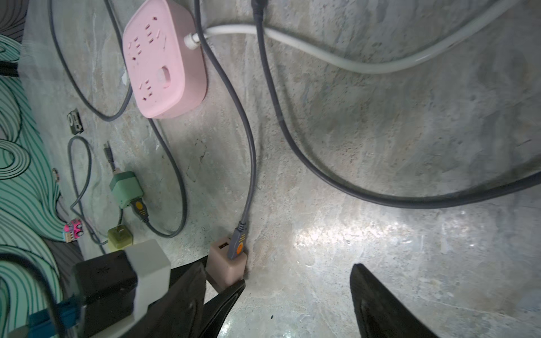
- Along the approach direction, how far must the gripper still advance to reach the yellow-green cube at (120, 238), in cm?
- 20.0 centimetres.
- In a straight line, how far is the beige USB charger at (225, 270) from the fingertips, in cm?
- 13.2 centimetres.
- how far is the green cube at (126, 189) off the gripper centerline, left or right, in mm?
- Left 241 millimetres.
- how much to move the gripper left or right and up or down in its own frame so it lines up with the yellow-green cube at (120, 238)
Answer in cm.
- Left 29.6 centimetres, down 18.5 centimetres.
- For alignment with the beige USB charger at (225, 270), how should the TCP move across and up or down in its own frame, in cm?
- Left 5.5 centimetres, down 9.6 centimetres.
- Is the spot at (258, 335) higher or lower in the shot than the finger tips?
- Lower.
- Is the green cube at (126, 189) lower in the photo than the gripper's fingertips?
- No.
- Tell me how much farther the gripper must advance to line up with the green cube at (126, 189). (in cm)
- 19.2 centimetres.
